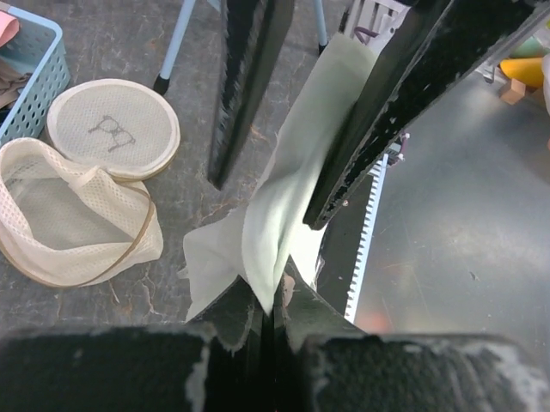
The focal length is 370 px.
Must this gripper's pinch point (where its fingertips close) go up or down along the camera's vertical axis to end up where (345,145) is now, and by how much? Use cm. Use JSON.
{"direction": "up", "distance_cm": 3.6}

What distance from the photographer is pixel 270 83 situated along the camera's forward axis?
23.14 inches

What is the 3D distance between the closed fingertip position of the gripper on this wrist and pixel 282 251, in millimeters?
45

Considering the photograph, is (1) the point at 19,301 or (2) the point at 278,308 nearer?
(2) the point at 278,308

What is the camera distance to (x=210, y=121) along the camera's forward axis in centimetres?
53.8

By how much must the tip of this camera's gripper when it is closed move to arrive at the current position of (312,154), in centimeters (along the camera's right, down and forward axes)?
(1.3, -3.4, -3.9)

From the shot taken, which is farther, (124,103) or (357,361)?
(124,103)

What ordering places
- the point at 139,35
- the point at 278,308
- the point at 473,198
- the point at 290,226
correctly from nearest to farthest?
the point at 278,308
the point at 290,226
the point at 139,35
the point at 473,198

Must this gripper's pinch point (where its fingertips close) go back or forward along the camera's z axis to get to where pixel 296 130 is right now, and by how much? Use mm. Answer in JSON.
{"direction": "back", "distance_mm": 37}

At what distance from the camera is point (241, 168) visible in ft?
1.72

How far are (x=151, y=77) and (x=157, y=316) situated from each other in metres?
0.34

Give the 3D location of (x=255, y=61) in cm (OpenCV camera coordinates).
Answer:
(-0.4, -3.3, 8.6)

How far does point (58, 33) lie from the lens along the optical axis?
16.95 inches

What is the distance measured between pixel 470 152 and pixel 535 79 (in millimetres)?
233

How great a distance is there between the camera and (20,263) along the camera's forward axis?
0.35m

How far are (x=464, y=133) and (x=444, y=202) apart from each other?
154 mm

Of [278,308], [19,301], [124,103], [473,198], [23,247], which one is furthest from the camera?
[473,198]

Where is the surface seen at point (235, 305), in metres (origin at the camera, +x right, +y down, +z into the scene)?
(-0.009, 0.023, 0.087)

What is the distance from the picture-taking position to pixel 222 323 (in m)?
0.07

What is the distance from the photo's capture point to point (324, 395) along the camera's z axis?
0.03m

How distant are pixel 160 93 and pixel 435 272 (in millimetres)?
473

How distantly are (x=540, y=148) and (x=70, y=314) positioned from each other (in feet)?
2.65

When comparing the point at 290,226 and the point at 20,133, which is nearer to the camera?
the point at 290,226

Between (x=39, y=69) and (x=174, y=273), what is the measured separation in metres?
0.28

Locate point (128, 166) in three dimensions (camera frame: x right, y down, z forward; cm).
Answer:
(-18.5, -4.9, 46.9)

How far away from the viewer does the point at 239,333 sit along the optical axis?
0.07 metres

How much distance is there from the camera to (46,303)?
0.41 m
